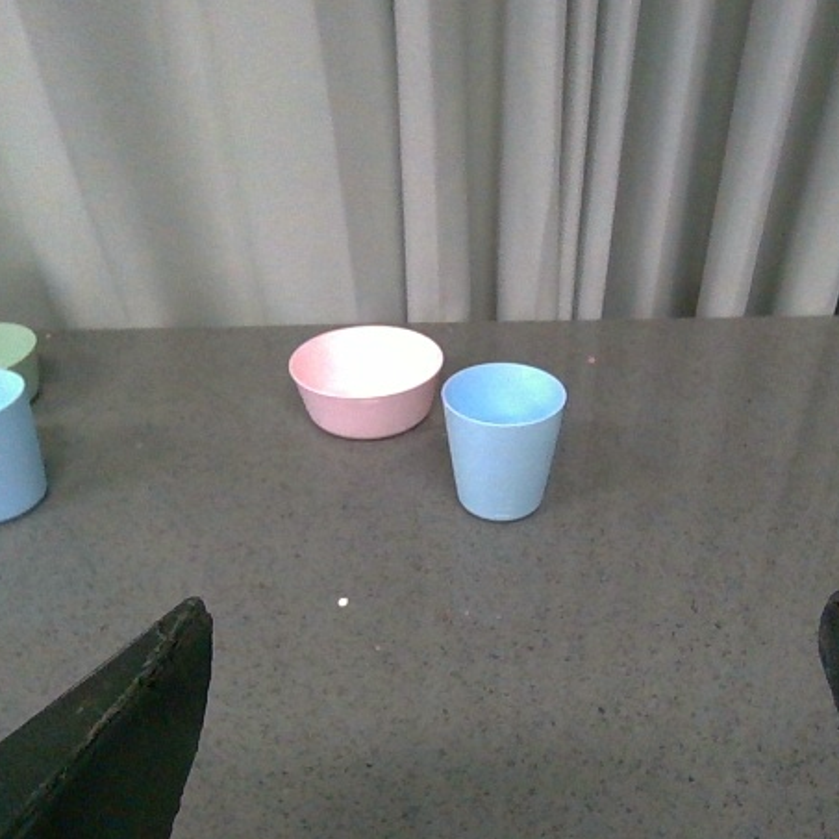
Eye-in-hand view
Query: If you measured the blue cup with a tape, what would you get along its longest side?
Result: 4.1 in
